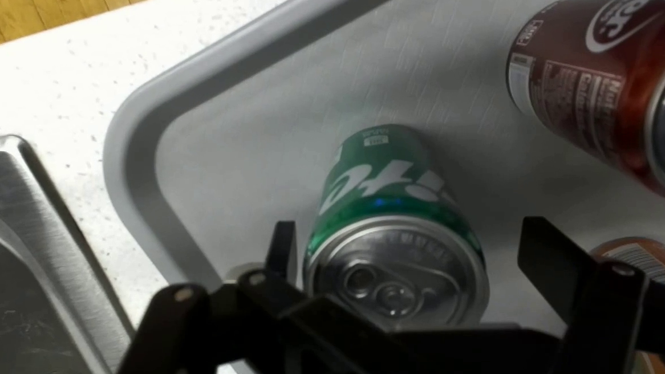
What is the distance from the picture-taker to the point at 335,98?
0.675 feet

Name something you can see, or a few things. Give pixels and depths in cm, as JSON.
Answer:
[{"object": "dark red can", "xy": [593, 84], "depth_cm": 12.3}]

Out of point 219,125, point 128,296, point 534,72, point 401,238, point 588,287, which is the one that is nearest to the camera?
point 588,287

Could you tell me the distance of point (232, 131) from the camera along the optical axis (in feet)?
0.704

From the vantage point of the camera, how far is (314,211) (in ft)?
0.752

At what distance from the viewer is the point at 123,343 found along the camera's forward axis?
0.886 ft

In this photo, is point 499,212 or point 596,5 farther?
point 499,212

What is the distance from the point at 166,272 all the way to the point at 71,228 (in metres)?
0.066

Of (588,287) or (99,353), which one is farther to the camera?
(99,353)

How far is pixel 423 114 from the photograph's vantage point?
8.13 inches

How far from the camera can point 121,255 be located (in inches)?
9.80

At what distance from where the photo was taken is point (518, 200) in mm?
221

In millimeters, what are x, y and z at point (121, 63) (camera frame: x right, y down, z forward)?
(-105, -61, 207)

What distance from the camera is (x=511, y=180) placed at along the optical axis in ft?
0.711

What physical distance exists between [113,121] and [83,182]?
5.6cm

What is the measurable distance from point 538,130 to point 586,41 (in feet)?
0.263

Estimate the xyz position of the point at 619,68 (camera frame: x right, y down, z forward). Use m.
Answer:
(0.077, -0.032, 0.113)

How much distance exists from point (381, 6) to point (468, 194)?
104mm
